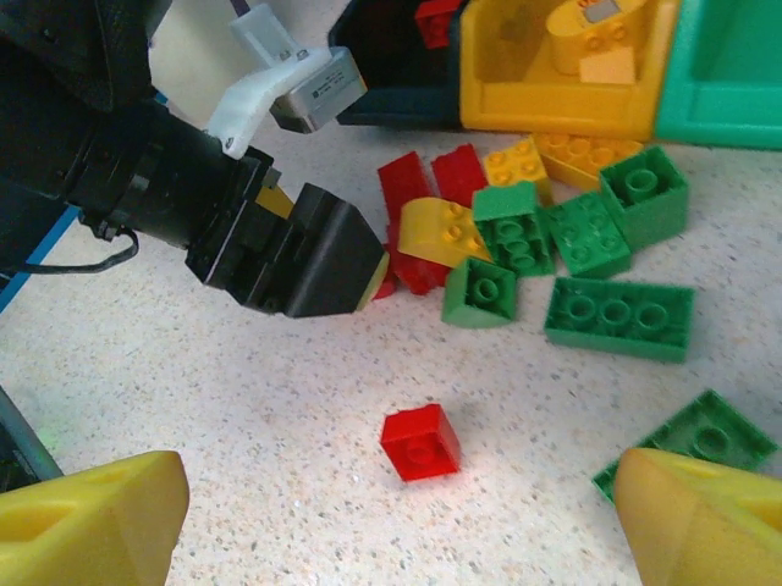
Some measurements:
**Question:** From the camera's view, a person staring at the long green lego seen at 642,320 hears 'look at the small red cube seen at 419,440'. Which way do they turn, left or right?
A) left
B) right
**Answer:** A

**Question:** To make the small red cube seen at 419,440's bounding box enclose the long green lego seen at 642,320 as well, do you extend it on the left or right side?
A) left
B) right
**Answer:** B

